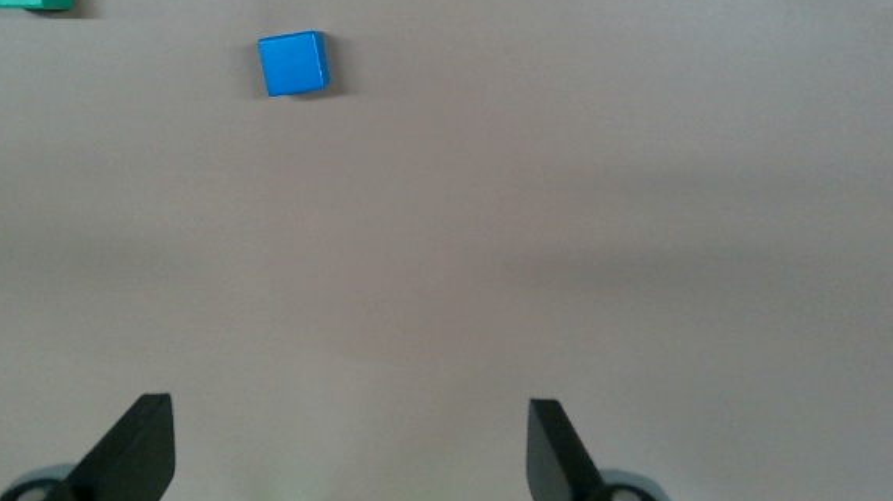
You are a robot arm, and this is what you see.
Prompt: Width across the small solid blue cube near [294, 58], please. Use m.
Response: 0.054 m

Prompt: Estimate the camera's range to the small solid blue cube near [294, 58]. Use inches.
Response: 20.4 in

